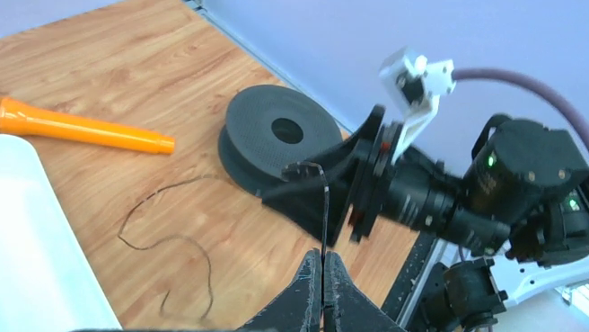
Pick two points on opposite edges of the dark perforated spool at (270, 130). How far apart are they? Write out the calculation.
True size ~ 19.2 cm
Edges: (223, 163), (313, 101)
Size in the image = sqrt((313 - 223)**2 + (163 - 101)**2) = 109 px
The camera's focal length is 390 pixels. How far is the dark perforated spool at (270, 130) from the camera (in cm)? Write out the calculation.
Depth = focal length * true size / size in the image = 390 * 19.2 / 109 = 68.7 cm
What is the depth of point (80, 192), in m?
0.507
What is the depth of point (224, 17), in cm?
86.0
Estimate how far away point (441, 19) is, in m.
0.650
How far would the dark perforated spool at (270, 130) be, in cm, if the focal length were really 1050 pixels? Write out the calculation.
Depth = focal length * true size / size in the image = 1050 * 19.2 / 109 = 185.0 cm
